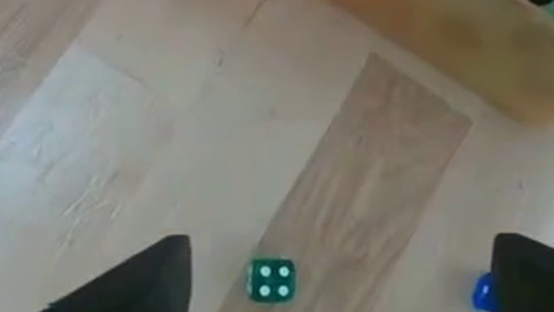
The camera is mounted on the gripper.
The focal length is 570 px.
Q: depth from camera for the point at (418,298)
a) 35.6 cm
b) 19.8 cm
c) 11.0 cm
A: b)
Q: Between the point at (144,183) and the point at (518,118), how far is it?
a) 7.2 cm
b) 13.9 cm
c) 51.4 cm
d) 26.7 cm
A: b)
Q: The point at (439,298) from the point at (381,97), distance?
a) 11.4 cm
b) 7.5 cm
c) 26.4 cm
d) 17.4 cm
A: b)
